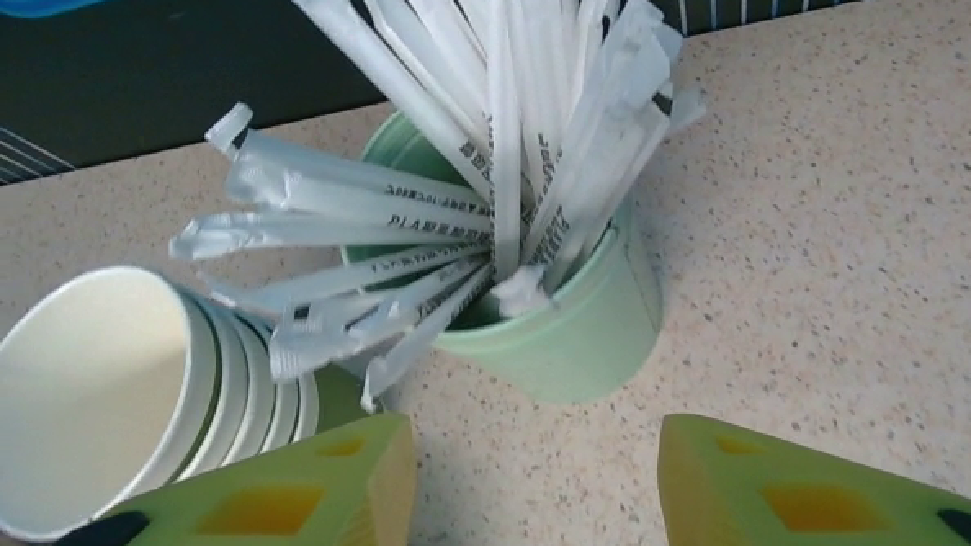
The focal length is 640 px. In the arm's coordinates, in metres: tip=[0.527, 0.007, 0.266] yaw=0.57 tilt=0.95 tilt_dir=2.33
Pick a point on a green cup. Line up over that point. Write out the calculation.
Green cup: at (576, 349)
Where the gripper would land: (669, 501)
Error right in the picture ≈ -0.022 m
Error up in the picture ≈ 0.052 m
Picture right, in the arm's axes = (cos(yaw), sin(yaw)) = (cos(0.57), sin(0.57)) = (0.842, 0.540)
Picture up, in the arm's axes = (-sin(yaw), cos(yaw)) = (-0.540, 0.842)
Move = error right × picture right + error up × picture up = -0.022 × (0.842, 0.540) + 0.052 × (-0.540, 0.842) = (-0.047, 0.032) m
Goal = tip + move = (0.527, 0.007) + (-0.047, 0.032) = (0.480, 0.039) m
Distance to move = √((-0.047)² + 0.032²) = 0.057 m
Lined up before moving (within 0.02 m)? 0.057 ≥ 0.02, so no
